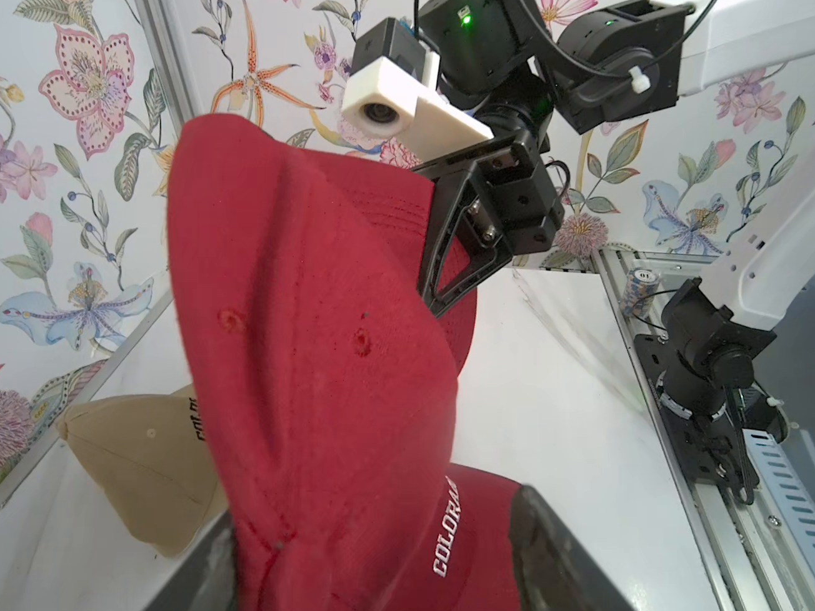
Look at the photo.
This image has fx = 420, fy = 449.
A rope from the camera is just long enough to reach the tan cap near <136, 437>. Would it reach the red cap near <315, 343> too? yes
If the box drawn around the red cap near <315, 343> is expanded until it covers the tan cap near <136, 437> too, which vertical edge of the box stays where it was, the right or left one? right
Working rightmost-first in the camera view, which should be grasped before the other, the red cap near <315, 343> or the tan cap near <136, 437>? the red cap
